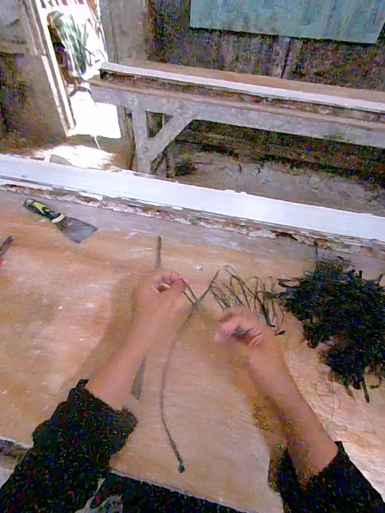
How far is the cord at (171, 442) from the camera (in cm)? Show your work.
Edges: (213, 275), (179, 473)
True span across the line of sight ≈ 32.3 cm
Span in the image = sqrt((213 - 179)^2 + (473 - 275)^2) = 201 px
Focal length ≈ 270 px
Distance = focal length * true span / span in the image = 270 * 32.3 / 201 = 43.4 cm
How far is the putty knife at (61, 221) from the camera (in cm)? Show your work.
Edges: (23, 204), (92, 234)
True span across the line of sight ≈ 17.1 cm
Span in the image = sqrt((92 - 23)^2 + (234 - 204)^2) = 75 px
Distance = focal length * true span / span in the image = 270 * 17.1 / 75 = 61.6 cm
